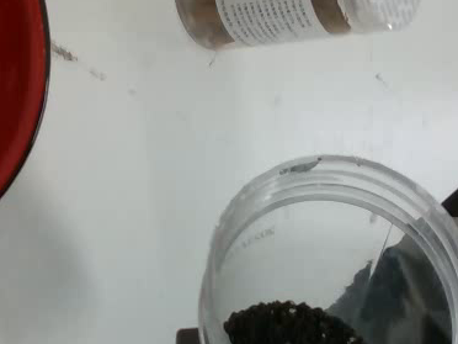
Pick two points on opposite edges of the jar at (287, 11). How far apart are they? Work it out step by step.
Real span ≈ 12.8 cm
Edges: (179, 11), (416, 11)
Apparent span = 416 − 179 = 237 px
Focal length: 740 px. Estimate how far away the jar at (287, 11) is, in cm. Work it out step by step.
Distance = focal length × real span ÷ apparent span = 740 × 12.8 ÷ 237 = 40.0 cm
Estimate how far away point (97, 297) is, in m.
0.399
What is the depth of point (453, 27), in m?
0.699
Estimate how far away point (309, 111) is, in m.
0.533
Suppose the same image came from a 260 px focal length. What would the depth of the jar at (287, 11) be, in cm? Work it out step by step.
Distance = focal length × real span ÷ apparent span = 260 × 12.8 ÷ 237 = 14.0 cm
